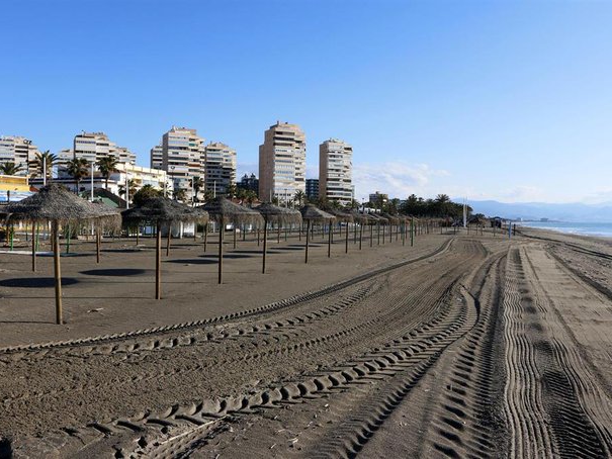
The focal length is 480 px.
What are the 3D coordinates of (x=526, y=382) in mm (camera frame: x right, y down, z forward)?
(2685, 1867, 5771)

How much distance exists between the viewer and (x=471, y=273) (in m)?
17.7

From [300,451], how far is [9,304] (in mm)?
8056

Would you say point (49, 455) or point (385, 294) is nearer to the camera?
point (49, 455)

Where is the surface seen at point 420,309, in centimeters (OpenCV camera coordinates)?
(247, 174, 1027)

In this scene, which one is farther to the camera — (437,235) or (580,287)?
(437,235)

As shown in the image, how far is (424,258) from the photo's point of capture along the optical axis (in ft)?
76.9

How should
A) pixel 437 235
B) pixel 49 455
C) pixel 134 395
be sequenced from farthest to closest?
pixel 437 235 → pixel 134 395 → pixel 49 455

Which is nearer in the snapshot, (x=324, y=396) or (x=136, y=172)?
(x=324, y=396)

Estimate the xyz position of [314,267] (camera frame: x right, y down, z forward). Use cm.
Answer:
(30, 142, 1778)

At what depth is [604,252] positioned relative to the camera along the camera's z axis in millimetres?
35880

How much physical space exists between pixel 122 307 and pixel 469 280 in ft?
35.6

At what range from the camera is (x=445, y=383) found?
564 centimetres

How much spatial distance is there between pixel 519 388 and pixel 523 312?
17.2 feet

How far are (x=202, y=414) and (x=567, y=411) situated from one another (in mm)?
3737

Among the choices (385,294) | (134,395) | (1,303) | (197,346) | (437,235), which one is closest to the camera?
(134,395)

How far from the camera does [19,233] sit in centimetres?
3828

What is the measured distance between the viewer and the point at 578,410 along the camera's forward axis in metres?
4.97

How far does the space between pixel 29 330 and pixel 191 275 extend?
703cm

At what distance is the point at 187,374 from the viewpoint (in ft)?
18.8

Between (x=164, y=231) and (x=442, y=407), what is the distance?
103 ft

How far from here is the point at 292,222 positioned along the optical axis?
21.7 m

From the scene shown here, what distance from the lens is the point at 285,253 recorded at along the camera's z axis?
23.6 meters
